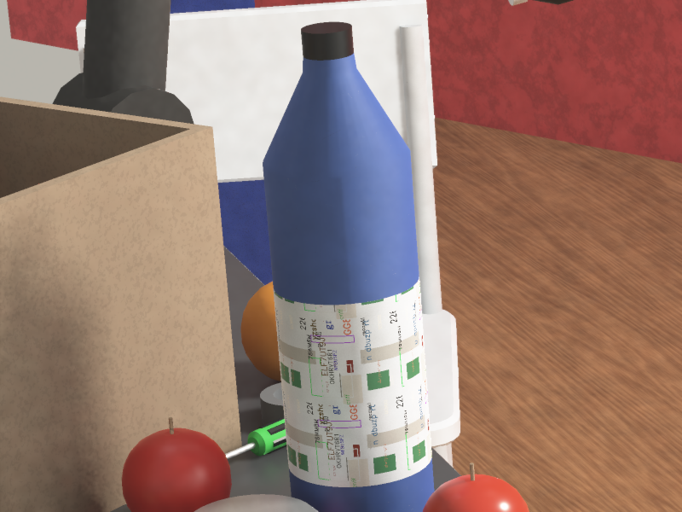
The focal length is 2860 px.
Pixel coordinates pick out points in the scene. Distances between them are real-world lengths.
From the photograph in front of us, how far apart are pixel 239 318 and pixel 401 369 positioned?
0.47 metres

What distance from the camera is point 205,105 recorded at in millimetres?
3446

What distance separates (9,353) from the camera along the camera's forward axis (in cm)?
172.0

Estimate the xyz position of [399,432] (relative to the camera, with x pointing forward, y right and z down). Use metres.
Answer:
(1.708, 0.035, 0.105)

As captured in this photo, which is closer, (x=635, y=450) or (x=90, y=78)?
(x=90, y=78)

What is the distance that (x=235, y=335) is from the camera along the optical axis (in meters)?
2.12

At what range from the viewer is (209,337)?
73.22 inches

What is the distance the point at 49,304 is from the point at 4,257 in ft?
0.17

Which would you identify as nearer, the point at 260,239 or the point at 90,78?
the point at 90,78

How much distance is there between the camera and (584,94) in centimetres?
588.3

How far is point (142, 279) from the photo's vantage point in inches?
70.98

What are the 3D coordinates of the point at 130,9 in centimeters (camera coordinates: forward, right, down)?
(218.5, -16.1, -18.8)

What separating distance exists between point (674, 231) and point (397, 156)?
3675mm

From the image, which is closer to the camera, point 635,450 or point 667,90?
point 635,450

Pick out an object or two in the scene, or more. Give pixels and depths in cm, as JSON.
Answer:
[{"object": "bottle", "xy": [347, 291], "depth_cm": 167.3}]

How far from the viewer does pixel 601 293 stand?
499.0 centimetres

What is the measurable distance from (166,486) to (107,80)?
21.51 inches

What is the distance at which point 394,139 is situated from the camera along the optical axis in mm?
1677
